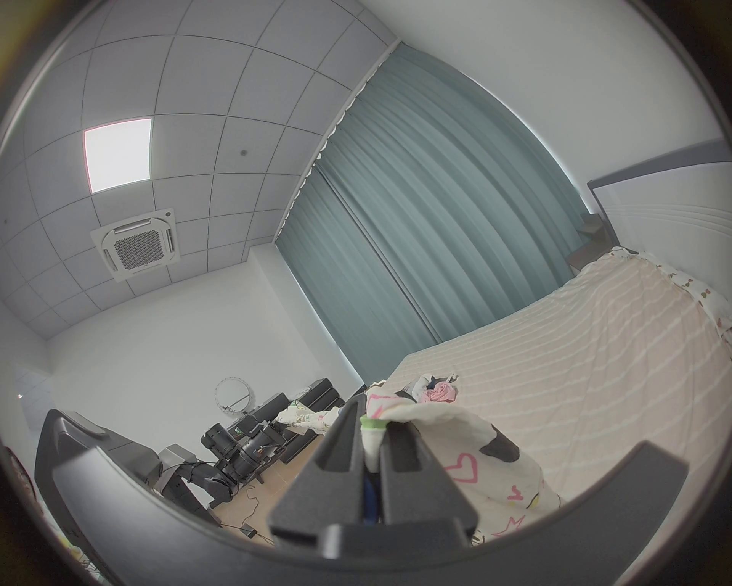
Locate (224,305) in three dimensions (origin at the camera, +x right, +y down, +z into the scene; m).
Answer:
(-2.161, 0.183, 2.631)

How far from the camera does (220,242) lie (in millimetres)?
2339

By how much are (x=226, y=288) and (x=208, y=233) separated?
101.4 centimetres

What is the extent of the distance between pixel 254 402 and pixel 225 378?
499 millimetres

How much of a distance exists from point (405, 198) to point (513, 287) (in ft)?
3.992

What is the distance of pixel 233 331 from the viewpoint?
2.538 m

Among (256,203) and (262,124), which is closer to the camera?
(262,124)

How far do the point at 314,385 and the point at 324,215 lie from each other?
2.345m

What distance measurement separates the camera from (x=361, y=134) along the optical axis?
1693mm

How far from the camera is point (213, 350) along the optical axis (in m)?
2.254

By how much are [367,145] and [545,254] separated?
6.139ft

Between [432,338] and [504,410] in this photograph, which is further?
[432,338]

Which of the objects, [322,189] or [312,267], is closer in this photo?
[322,189]

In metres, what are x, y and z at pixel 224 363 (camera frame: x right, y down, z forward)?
(-1.936, 0.960, 2.270)

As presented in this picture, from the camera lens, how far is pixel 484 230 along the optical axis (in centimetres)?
138.2

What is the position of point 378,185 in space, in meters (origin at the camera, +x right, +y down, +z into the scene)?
(0.130, -1.057, 1.788)

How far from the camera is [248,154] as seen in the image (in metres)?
1.529

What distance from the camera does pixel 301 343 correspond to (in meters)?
2.828

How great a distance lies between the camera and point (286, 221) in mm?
2871

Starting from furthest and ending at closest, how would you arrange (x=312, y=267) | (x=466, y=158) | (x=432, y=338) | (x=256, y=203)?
(x=312, y=267) > (x=256, y=203) > (x=432, y=338) > (x=466, y=158)

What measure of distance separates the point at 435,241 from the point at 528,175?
3.047ft

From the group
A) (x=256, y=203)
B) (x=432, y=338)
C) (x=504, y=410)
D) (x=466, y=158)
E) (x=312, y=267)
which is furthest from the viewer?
(x=312, y=267)

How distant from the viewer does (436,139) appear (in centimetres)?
133.0
